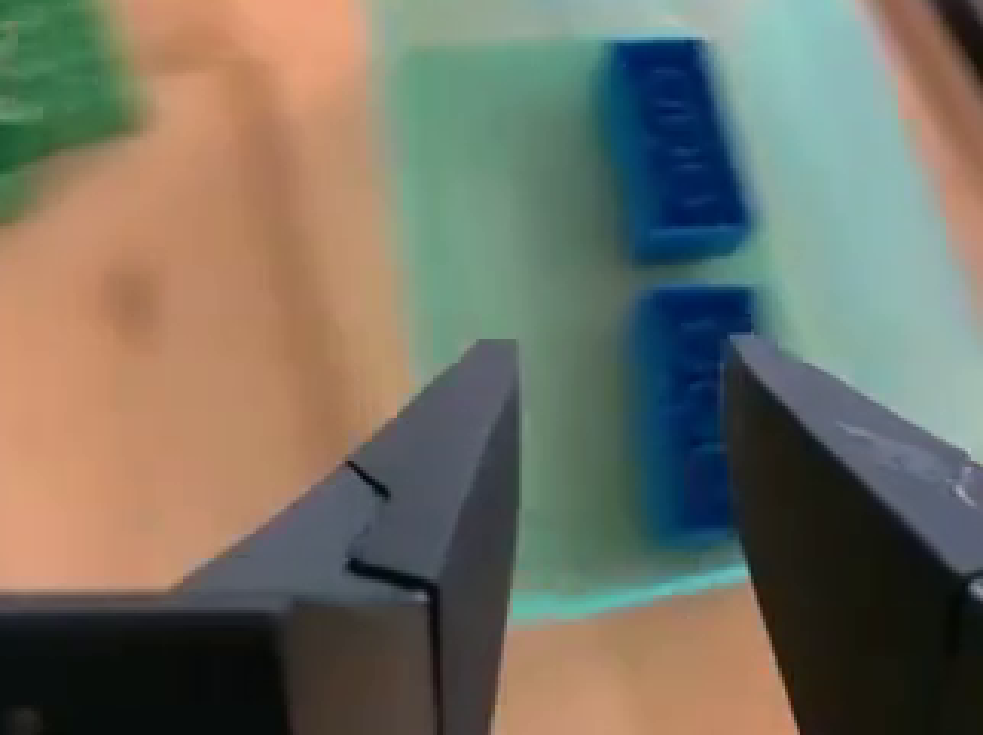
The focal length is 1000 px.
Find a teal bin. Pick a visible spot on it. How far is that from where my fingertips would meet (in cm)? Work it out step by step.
Where the fingertips would meet: at (648, 392), depth: about 10.9 cm
Teal bin: at (493, 138), depth: about 29.9 cm
Ahead = object depth - fingertip depth = 29.9 - 10.9 = 19.0 cm
Right of the fingertips: about -2.8 cm
Down from the fingertips: about -4.4 cm
Straight-line distance = sqrt(ahead^2 + right^2 + down^2) = sqrt(19.0^2 + (-2.8)^2 + (-4.4)^2) = 19.7 cm
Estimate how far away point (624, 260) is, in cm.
28.6
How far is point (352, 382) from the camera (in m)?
0.259
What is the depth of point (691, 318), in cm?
25.8
